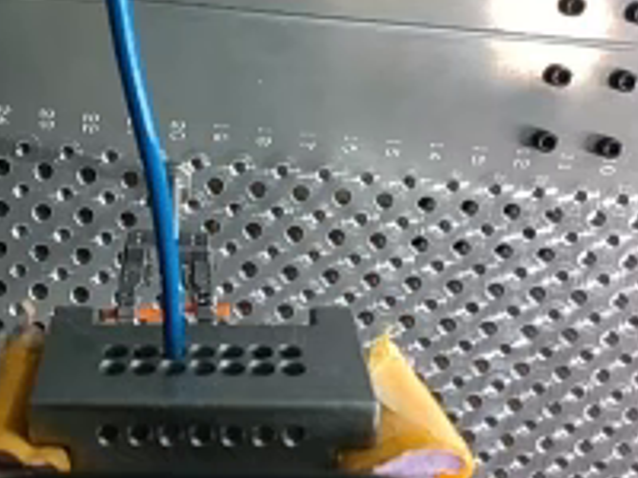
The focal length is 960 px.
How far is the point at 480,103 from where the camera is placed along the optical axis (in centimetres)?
45.0

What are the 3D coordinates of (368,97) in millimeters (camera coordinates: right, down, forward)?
(22, -64, 442)

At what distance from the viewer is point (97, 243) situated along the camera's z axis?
44.5 cm

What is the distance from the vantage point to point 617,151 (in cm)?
46.1

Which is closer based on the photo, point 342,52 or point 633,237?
point 342,52

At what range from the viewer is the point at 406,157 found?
453 millimetres

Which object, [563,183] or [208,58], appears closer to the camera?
[208,58]

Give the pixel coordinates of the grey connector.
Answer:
(205,380)

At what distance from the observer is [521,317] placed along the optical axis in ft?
1.60

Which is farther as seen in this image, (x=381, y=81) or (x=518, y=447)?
(x=518, y=447)

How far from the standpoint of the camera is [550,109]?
0.46 m

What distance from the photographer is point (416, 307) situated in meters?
0.48

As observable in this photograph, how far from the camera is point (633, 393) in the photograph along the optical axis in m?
0.51

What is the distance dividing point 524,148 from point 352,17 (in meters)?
0.10

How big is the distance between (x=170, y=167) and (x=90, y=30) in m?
0.07

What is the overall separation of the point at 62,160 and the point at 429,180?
17.1 centimetres

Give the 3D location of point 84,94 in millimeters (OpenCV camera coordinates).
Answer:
(-105, -66, 423)

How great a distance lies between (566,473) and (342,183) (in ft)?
0.65
